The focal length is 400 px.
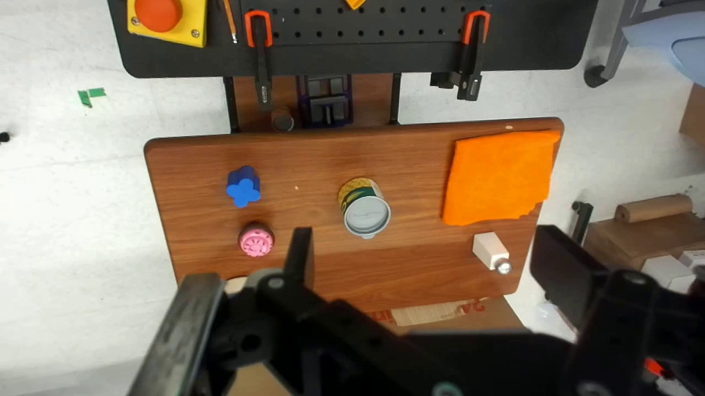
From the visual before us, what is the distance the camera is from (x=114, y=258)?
1.375m

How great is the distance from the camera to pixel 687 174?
1734 millimetres

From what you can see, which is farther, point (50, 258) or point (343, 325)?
point (50, 258)

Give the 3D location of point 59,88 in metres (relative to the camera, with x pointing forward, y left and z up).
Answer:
(1.087, 0.793, 0.299)

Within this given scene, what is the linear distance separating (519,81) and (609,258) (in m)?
0.882

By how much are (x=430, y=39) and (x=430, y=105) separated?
2.878ft

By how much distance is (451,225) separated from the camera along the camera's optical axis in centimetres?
66.7

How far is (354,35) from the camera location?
484mm

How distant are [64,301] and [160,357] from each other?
1688 millimetres

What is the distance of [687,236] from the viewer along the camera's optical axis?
167.1cm

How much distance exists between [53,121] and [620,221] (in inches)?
83.16

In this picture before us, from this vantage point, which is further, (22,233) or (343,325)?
(22,233)

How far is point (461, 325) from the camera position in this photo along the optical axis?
747 mm

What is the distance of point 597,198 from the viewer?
1.709m

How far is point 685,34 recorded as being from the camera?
0.766 metres

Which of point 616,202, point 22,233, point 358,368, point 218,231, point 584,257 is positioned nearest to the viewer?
point 358,368

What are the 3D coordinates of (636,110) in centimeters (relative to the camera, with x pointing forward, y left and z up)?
(152.3, -106.0, 33.6)

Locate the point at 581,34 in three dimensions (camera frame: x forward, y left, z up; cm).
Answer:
(54.3, -30.4, 22.2)

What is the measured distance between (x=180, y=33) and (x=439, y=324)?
617 mm

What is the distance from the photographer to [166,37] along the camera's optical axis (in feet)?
1.345

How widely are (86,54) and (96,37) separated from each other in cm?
5.5

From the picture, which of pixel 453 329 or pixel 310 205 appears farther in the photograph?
pixel 453 329

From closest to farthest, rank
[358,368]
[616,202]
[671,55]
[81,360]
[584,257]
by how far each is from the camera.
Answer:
[358,368], [584,257], [671,55], [81,360], [616,202]
